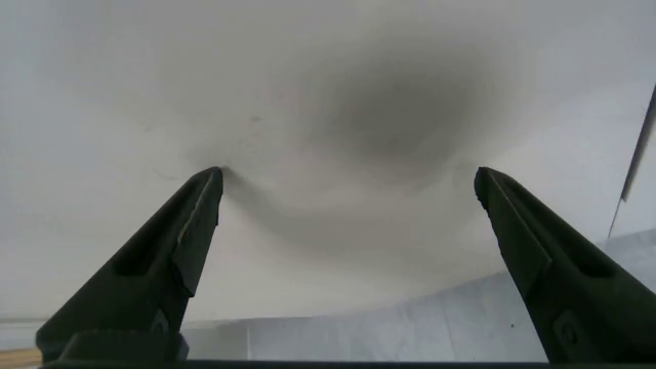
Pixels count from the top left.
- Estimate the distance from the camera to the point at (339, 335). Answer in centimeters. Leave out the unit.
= 76
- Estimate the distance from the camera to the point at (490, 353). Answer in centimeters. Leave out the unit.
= 57
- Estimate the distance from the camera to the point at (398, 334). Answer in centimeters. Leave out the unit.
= 68
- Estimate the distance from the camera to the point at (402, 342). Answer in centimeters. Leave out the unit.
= 67
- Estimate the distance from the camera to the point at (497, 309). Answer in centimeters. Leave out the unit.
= 58
